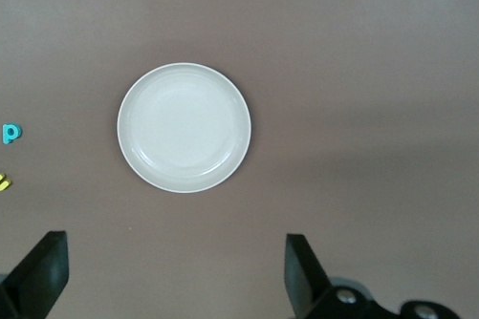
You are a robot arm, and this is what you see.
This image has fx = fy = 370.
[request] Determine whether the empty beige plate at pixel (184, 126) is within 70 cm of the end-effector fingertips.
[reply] yes
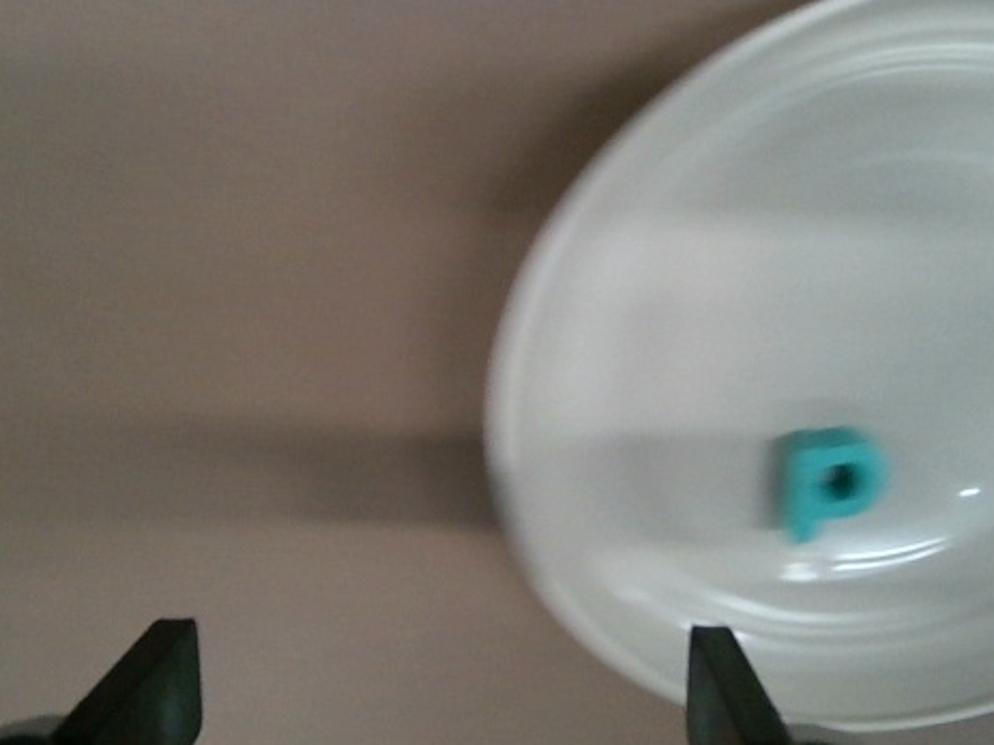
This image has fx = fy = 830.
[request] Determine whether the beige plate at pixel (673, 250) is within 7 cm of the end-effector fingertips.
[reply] no
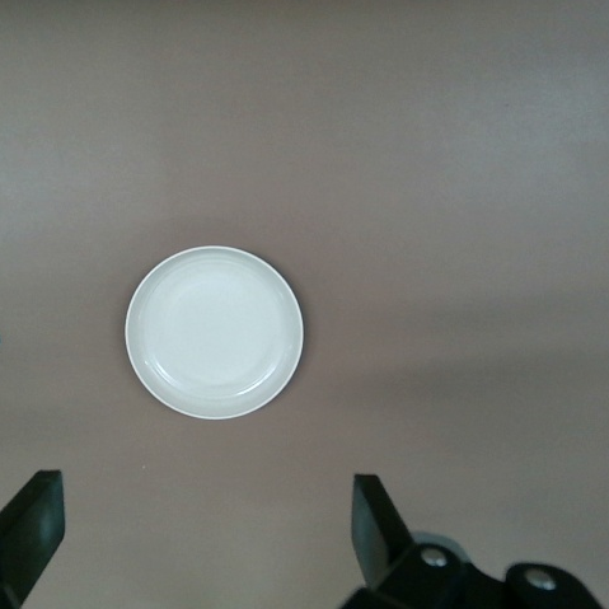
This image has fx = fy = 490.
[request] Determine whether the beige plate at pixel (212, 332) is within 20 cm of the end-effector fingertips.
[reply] no
